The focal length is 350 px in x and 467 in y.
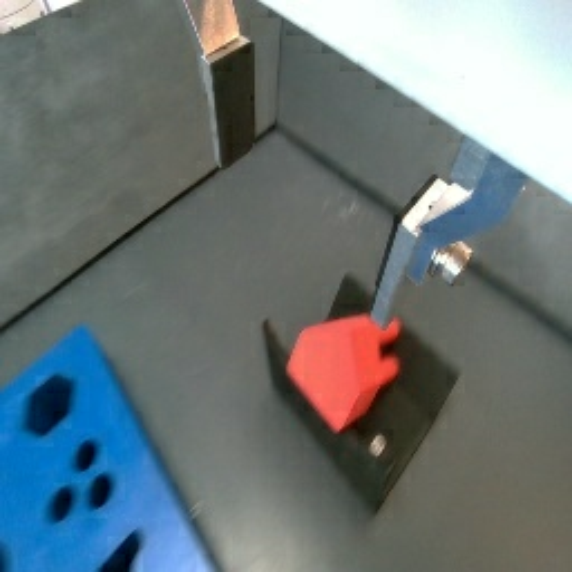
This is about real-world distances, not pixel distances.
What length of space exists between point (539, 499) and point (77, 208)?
0.51 metres

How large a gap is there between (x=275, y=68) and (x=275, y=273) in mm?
278

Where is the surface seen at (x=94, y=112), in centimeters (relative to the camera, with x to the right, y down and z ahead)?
(-22.7, -16.2, 42.7)

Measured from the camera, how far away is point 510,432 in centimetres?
29.1

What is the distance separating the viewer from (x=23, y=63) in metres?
0.40

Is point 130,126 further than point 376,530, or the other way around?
point 130,126

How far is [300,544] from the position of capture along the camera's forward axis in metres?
0.26

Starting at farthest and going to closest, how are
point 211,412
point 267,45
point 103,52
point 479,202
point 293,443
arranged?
1. point 267,45
2. point 103,52
3. point 211,412
4. point 293,443
5. point 479,202

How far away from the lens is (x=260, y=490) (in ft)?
0.94

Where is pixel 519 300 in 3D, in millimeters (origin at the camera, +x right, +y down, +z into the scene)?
(243, 9, 351)

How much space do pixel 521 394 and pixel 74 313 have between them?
0.46m

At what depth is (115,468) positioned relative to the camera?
0.25 meters

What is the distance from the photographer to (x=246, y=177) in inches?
19.37

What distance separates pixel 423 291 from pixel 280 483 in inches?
8.25

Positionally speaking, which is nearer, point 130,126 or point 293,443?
point 293,443

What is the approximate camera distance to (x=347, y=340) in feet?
0.76

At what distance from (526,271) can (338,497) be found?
251mm

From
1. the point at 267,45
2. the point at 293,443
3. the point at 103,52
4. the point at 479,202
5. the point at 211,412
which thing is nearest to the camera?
the point at 479,202

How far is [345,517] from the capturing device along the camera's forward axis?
0.27 metres

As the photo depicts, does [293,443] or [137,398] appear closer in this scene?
[293,443]

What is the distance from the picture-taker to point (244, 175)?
49.6 cm

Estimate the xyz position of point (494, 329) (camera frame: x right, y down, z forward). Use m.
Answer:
(0.212, 0.030, 0.340)

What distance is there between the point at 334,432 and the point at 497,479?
0.14 meters
